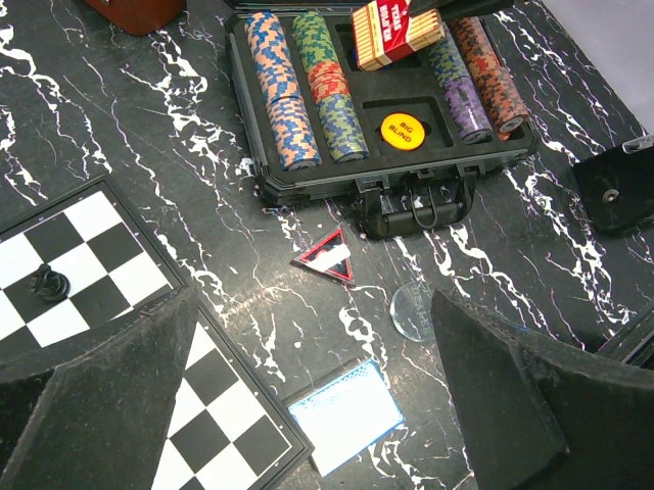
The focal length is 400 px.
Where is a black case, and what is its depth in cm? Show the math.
Position in the image: (405, 87)
Opposite edges: (227, 40), (468, 211)
Span in the image = √((468 − 227)² + (211 − 40)²) = 296 px
True span ≈ 31.8 cm
Distance from the camera = focal length × true span ÷ span in the image = 400 × 31.8 ÷ 296 = 43.0 cm
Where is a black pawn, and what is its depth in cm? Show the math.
Position in the image: (51, 285)
Opposite edges: (42, 298), (58, 272)
Span in the image = √((58 − 42)² + (298 − 272)²) = 31 px
True span ≈ 2.3 cm
Distance from the camera = focal length × true span ÷ span in the image = 400 × 2.3 ÷ 31 = 29.7 cm
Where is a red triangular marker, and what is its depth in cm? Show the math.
Position in the image: (328, 257)
Opposite edges: (322, 273), (340, 227)
Span in the image = √((340 − 322)² + (273 − 227)²) = 49 px
True span ≈ 5.4 cm
Distance from the camera = focal length × true span ÷ span in the image = 400 × 5.4 ÷ 49 = 44.1 cm
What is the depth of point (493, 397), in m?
0.10
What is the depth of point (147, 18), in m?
0.43
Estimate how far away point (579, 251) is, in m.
0.50
